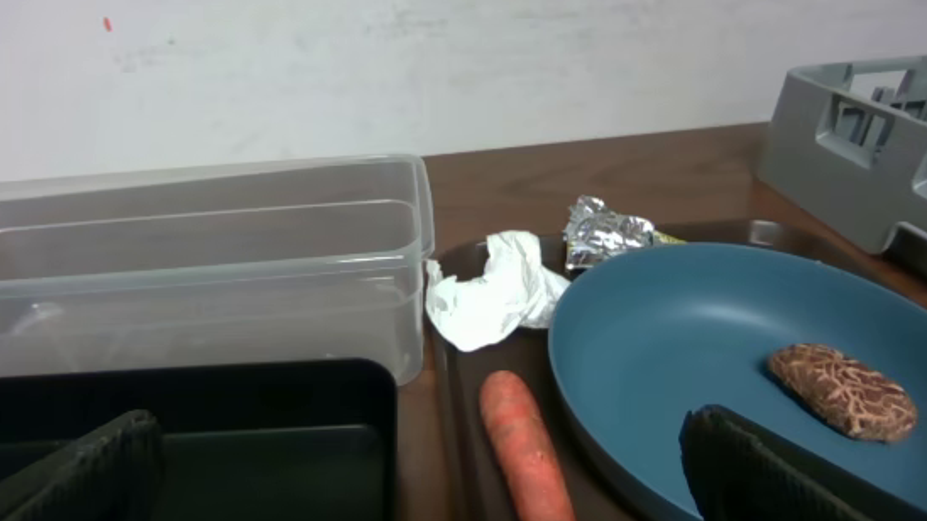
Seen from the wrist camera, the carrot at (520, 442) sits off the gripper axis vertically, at 12.1 centimeters down.
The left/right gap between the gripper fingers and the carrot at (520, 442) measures 4.4 centimeters to the right.
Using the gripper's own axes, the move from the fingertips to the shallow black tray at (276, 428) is 8.0 centimeters to the left, 14.8 centimeters down and 15.0 centimeters forward.
